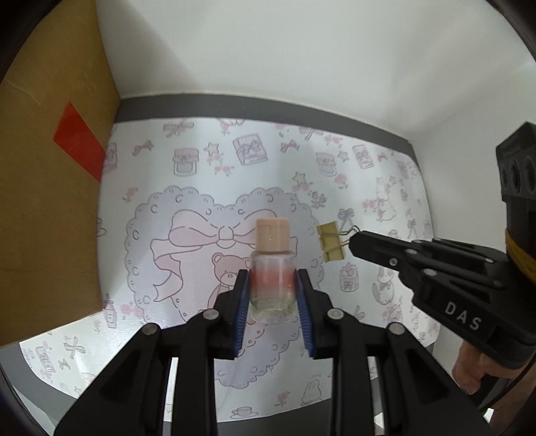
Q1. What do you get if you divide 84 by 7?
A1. 84 divided by 7 is 12.

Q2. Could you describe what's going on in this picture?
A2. Black gripper fingers reach in from the bottom over a pale surface printed with teddy bears and bows, near a small clear container with a beige cap. A second black robotic gripper comes in from the right, beside a small gold-coloured clip. A brown cardboard-like object stands along the left edge.

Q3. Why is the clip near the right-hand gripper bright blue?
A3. It isn't blue; the clip is a gold or yellowish colour.

Q4. How wide does the hand have to open to take the bottle at (272, 268)? Tell me briefly.
A4. Just about 2.8 cm.

Q5. Next: overall length of the bottle at (272, 268). Tell me briefly.
A5. My estimate is 5.9 cm.

